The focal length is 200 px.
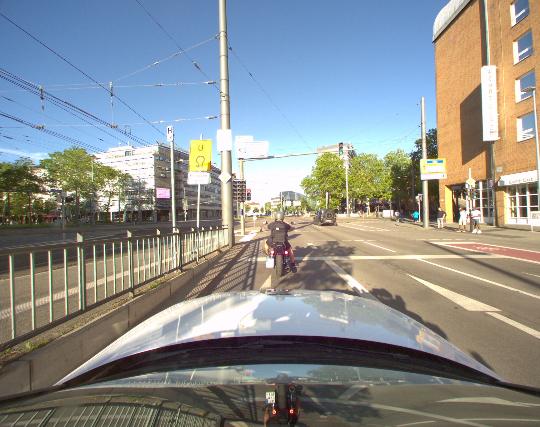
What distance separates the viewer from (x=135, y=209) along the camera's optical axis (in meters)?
66.4

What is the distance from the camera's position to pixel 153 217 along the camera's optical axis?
64.7 m

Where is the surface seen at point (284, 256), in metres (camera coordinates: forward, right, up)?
(4.71, 0.24, -1.01)

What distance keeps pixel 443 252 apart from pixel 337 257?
13.8 feet

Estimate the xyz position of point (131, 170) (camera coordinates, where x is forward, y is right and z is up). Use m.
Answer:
(67.23, -47.24, 13.83)

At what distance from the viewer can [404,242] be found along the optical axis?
394 inches

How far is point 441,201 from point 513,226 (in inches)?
270

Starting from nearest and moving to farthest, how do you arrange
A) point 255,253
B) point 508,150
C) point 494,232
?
point 255,253 < point 494,232 < point 508,150

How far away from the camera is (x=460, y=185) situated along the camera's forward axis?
2107 cm

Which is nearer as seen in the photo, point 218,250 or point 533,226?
point 218,250

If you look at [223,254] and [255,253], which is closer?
[223,254]

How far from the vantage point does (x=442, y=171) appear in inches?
703

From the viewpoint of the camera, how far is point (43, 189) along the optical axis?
40.2 metres

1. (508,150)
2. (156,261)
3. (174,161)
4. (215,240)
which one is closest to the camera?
(156,261)

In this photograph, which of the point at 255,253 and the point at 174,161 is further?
the point at 255,253

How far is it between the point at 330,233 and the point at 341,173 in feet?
162

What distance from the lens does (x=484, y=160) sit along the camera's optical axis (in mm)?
16888

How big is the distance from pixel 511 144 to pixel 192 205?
7922cm

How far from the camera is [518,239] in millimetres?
10545

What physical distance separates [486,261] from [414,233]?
857cm

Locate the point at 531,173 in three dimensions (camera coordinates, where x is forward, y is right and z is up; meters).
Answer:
(13.58, 17.35, 2.58)

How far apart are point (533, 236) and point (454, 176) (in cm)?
1066

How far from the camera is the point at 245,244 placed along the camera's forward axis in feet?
30.3
